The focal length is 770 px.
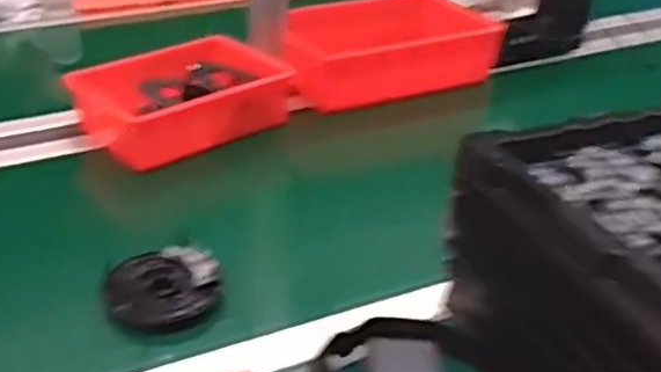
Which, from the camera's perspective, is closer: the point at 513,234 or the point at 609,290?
the point at 609,290

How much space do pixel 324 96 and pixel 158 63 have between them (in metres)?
0.231

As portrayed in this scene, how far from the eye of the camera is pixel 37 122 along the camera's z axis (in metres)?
0.977

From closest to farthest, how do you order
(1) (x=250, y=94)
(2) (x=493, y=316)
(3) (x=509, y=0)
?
1. (2) (x=493, y=316)
2. (1) (x=250, y=94)
3. (3) (x=509, y=0)

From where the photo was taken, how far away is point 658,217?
1.845 ft

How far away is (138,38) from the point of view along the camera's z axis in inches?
56.38

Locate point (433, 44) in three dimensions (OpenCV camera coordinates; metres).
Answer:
(0.142, -0.197, 1.085)

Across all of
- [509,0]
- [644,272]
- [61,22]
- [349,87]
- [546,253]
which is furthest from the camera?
[61,22]

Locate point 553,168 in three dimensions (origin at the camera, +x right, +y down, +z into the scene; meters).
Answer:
(0.175, -0.014, 0.627)

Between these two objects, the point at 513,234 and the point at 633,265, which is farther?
the point at 513,234

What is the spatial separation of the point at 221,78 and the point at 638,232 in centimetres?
60.2

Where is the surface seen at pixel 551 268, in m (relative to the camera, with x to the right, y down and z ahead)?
(0.150, 0.056, 0.543)

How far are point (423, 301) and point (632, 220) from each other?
195 mm

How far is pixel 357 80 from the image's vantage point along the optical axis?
102.0cm

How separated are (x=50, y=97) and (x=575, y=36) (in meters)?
0.922

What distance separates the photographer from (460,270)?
0.673 m

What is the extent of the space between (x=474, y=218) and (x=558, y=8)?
0.649 meters

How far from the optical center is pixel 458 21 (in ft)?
3.760

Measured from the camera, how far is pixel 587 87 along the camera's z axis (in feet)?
4.066

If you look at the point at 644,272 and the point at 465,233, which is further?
the point at 465,233

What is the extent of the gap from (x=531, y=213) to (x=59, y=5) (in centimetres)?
110.6

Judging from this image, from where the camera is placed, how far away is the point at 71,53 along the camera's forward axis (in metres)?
1.399

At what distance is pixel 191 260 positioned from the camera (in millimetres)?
698
